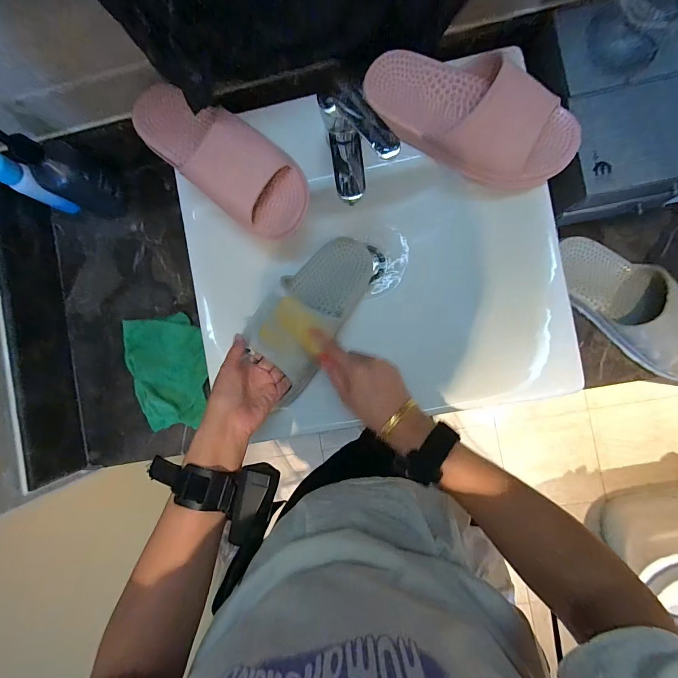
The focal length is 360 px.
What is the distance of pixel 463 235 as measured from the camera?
1.574ft

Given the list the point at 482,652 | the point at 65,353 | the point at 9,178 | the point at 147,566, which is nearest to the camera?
the point at 482,652

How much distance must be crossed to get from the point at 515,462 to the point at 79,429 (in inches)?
49.20

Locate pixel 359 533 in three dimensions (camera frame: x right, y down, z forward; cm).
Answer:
(2.0, 18.7, 34.6)

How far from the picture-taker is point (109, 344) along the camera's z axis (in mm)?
648

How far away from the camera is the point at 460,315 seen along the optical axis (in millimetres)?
484

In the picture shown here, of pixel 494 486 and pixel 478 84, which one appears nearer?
pixel 494 486

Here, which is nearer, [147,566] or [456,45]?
[147,566]

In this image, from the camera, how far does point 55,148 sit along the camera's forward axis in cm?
53.9

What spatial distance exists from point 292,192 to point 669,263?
0.592 metres

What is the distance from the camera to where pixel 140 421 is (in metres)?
0.641

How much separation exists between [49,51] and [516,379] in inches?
27.08

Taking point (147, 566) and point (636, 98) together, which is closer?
point (147, 566)

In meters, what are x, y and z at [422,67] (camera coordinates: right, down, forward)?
(0.099, -0.323, 0.430)

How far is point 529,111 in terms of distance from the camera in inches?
15.18

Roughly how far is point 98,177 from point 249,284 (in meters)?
0.327

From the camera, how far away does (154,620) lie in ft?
0.976

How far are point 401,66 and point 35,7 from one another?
391 millimetres

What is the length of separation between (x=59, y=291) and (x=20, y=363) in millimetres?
146

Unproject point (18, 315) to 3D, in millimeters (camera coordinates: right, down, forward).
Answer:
(-508, -38, 573)

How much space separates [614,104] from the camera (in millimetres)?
437

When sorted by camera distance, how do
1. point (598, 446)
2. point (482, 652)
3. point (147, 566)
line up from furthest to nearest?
point (598, 446)
point (147, 566)
point (482, 652)

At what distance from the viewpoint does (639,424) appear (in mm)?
1193
